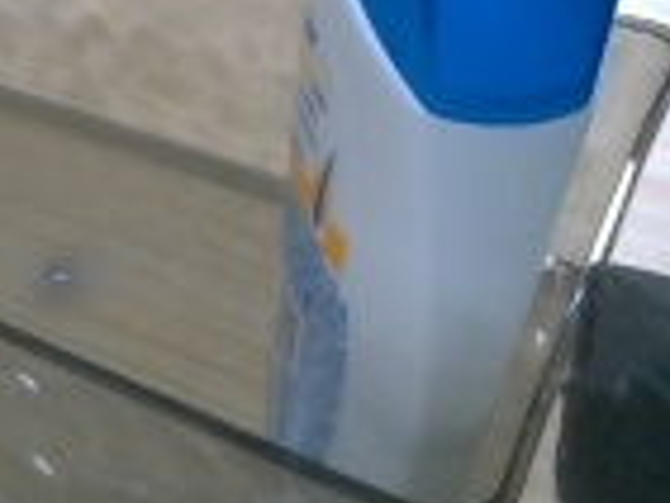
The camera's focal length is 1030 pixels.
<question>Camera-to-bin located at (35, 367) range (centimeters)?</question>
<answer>16.9 centimetres.</answer>
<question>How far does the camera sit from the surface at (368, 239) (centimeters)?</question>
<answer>14.3 centimetres.</answer>
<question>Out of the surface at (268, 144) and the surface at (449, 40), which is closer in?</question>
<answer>The surface at (449, 40).</answer>
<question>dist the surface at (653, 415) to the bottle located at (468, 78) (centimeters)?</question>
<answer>4.6 centimetres.</answer>
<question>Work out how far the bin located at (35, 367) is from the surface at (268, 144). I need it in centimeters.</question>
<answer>16.9 centimetres.</answer>
